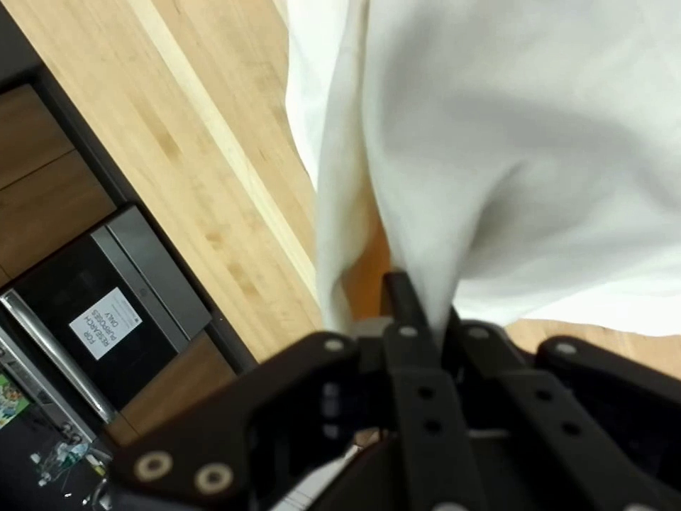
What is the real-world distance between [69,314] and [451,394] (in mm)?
2307

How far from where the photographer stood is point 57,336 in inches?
80.19

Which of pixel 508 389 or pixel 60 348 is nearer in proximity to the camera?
pixel 508 389

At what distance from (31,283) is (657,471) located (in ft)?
7.46

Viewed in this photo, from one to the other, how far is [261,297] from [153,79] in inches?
9.37

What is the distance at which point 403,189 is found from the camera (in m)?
0.16

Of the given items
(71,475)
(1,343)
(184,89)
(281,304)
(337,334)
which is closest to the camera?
(337,334)

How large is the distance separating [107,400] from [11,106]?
1.26 meters

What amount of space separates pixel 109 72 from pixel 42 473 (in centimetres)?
221.6

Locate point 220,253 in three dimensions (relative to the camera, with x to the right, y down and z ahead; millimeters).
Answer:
(-126, -3, 538)

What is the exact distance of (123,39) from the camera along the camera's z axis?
0.42 m

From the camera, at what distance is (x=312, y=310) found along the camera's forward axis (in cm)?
51.2

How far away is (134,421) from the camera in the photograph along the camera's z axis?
221.6 cm

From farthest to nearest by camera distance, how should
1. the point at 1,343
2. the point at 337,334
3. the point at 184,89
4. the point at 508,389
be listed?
1. the point at 1,343
2. the point at 184,89
3. the point at 337,334
4. the point at 508,389

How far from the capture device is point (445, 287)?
147 millimetres

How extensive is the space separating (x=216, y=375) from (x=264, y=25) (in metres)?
2.50

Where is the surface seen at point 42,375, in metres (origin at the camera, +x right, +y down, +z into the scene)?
(-1.147, 0.464, 1.964)

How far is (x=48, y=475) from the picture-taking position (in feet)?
6.97

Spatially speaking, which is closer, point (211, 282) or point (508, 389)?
point (508, 389)

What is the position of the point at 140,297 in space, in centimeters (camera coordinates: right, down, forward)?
(-92.3, 19.2, 237.0)

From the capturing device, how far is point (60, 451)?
2.16 meters

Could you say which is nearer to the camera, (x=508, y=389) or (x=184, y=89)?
(x=508, y=389)

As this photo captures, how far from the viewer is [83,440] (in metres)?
2.10
